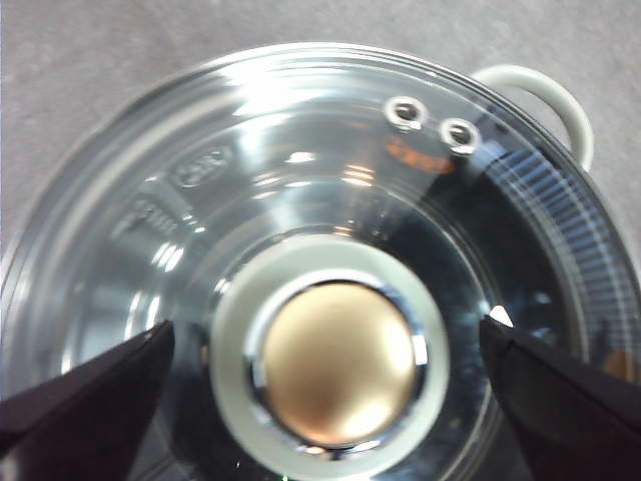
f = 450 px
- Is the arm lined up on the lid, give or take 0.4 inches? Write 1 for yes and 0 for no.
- 0
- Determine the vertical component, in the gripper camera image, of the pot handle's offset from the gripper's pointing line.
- Target offset 2.6 inches up.
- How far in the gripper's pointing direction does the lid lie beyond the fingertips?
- It's 4.3 inches.
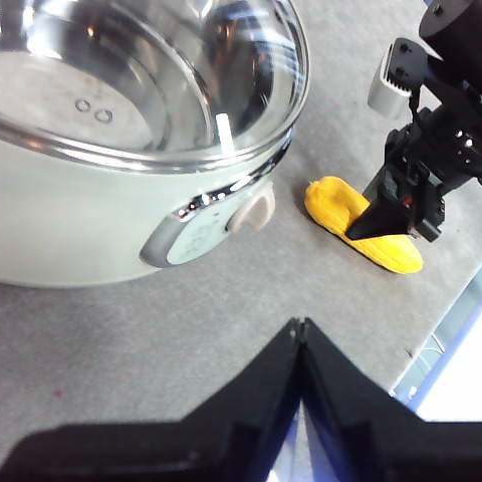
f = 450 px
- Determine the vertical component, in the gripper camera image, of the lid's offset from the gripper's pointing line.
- Target offset 2.4 inches up.
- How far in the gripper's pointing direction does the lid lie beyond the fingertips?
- It's 10.7 inches.
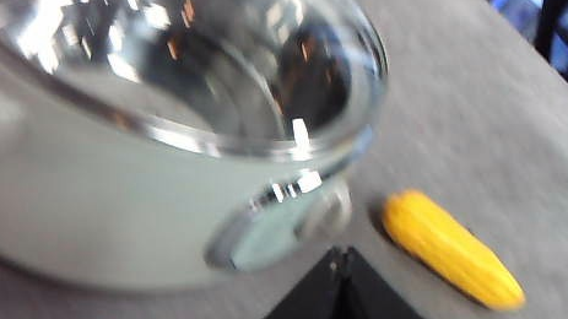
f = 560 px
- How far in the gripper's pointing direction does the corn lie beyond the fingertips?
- It's 11.3 inches.
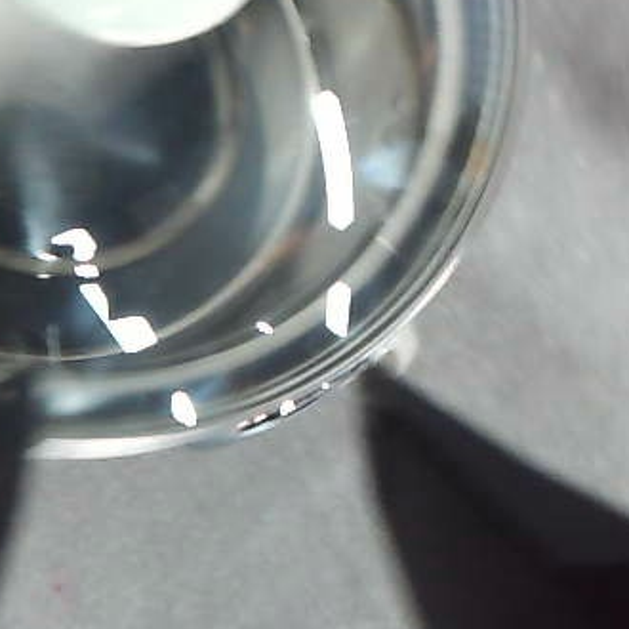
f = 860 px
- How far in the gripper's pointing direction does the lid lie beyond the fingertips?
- It's 9.6 inches.
